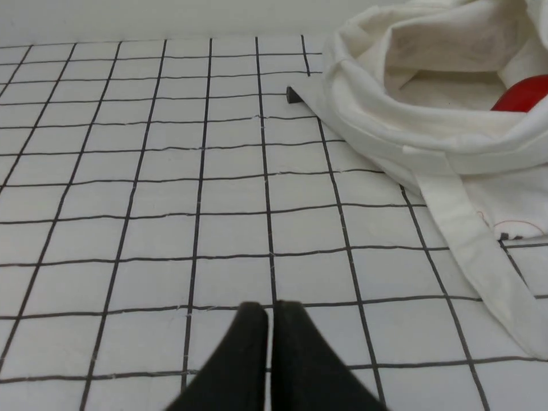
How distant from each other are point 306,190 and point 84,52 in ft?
1.086

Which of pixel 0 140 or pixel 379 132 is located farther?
pixel 0 140

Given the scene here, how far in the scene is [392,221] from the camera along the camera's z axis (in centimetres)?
33.9

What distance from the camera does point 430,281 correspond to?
0.987ft

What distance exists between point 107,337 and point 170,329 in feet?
0.111

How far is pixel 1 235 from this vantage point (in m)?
0.338

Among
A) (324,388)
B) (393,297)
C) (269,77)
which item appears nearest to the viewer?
(324,388)

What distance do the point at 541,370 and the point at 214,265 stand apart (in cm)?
18.3

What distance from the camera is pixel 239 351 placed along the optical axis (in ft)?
0.298

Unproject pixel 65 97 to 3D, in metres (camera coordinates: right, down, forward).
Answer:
(-0.194, -0.100, 0.478)

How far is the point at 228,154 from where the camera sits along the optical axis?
405 mm

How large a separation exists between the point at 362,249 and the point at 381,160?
0.222 feet

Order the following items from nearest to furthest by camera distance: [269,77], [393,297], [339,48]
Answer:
[393,297] → [339,48] → [269,77]

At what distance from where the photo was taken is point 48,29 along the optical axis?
0.566 meters

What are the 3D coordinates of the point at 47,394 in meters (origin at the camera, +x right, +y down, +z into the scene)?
(-0.112, 0.093, 0.251)

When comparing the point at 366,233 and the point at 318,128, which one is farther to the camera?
the point at 318,128

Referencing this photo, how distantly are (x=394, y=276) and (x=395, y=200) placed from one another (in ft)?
0.230

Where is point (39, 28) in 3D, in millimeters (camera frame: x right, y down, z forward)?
(-257, -195, 564)

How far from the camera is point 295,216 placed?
13.59 inches

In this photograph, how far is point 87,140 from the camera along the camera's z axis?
1.391ft

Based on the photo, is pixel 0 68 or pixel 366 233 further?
pixel 0 68

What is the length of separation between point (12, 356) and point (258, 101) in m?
0.290

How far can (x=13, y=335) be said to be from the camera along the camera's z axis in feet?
0.910
